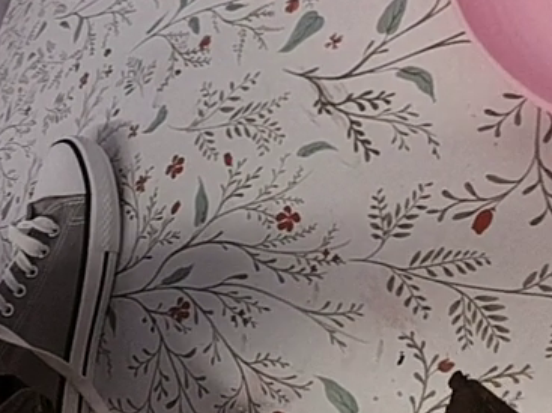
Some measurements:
Between the surface at <245, 204> and the surface at <402, 376>, the object deeper in the scene is the surface at <245, 204>.
Along the camera's viewing axis, the grey sneaker at <51, 268> is 32.4 cm out.
Weighing the surface at <304, 292> against the surface at <521, 389> for camera distance, the nearer is the surface at <521, 389>.
